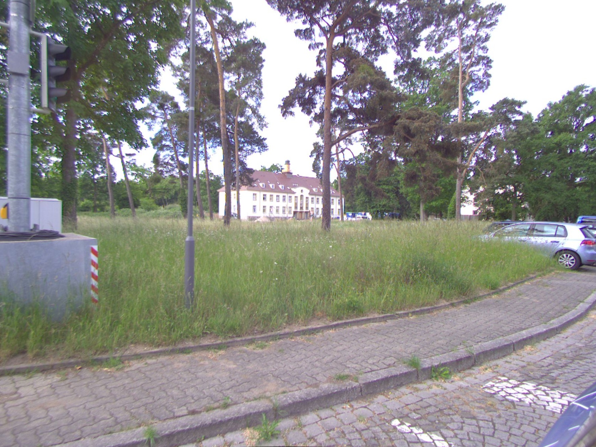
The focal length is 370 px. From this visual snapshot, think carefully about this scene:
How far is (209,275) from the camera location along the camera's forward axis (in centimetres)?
611

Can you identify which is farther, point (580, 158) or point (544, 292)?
point (580, 158)

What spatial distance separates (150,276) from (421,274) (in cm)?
452

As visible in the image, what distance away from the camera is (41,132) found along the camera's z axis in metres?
14.7

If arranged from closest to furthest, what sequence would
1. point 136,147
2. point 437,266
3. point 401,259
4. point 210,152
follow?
1. point 401,259
2. point 437,266
3. point 136,147
4. point 210,152

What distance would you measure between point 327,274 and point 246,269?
5.11 feet

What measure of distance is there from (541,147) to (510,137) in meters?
29.9

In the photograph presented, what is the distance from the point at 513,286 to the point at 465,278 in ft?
5.61

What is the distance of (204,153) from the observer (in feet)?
166

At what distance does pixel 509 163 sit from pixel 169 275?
2460 inches

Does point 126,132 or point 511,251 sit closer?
point 511,251

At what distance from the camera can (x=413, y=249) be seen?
6.94 m

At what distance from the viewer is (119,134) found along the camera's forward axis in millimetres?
16370

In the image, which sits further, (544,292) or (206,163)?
(206,163)

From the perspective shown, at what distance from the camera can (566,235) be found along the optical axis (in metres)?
11.8

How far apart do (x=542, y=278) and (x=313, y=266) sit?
20.2ft

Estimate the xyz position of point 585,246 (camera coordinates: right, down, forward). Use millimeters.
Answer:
(8631, 675, 11428)

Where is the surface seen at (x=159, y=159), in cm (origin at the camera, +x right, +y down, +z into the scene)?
(-2124, -939, 5579)

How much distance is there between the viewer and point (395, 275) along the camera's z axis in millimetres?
6345

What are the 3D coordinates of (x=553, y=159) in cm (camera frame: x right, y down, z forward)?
(4255, -1032, 6303)

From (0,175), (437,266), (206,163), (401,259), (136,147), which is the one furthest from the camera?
(206,163)

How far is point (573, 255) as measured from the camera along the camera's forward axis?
457 inches

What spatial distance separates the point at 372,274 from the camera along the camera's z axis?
6.19 meters
